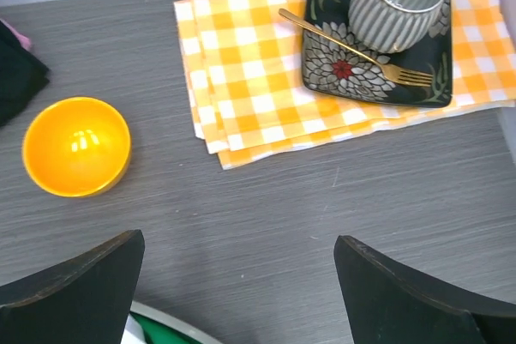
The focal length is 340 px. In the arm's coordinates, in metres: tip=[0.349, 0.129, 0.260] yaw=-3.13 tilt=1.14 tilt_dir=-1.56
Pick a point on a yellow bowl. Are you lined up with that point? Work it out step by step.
Yellow bowl: pixel (76, 145)
Spot straight below the gripper: (239, 273)
Gap right in the picture ≈ -0.189 m
Gap up in the picture ≈ 0.141 m
Picture right, in the arm's axes = (cos(yaw), sin(yaw)) = (cos(-3.13), sin(-3.13)) = (-1.000, -0.012)
Picture up, in the arm's axes = (-sin(yaw), cos(yaw)) = (0.012, -1.000)
Move = gap right × picture right + gap up × picture up = -0.189 × (-1.000, -0.012) + 0.141 × (0.012, -1.000) = (0.191, -0.139) m
Target = tip + move = (0.349, 0.129) + (0.191, -0.139) = (0.540, -0.010) m
Length of the move = √(0.191² + (-0.139)²) = 0.236 m
Lined up (within 0.02 m)? 0.236 ≥ 0.02, so no
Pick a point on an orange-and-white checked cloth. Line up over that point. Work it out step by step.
Orange-and-white checked cloth: pixel (255, 112)
Spot straight below the gripper: (239, 273)
Gap right in the picture ≈ 0.019 m
Gap up in the picture ≈ 0.196 m
Picture right, in the arm's axes = (cos(yaw), sin(yaw)) = (cos(-3.13), sin(-3.13)) = (-1.000, -0.012)
Picture up, in the arm's axes = (-sin(yaw), cos(yaw)) = (0.012, -1.000)
Move = gap right × picture right + gap up × picture up = 0.019 × (-1.000, -0.012) + 0.196 × (0.012, -1.000) = (-0.017, -0.196) m
Target = tip + move = (0.349, 0.129) + (-0.017, -0.196) = (0.332, -0.067) m
Length of the move = √((-0.017)² + (-0.196)²) = 0.197 m
Lined up before moving (within 0.02 m)? 0.197 ≥ 0.02, so no
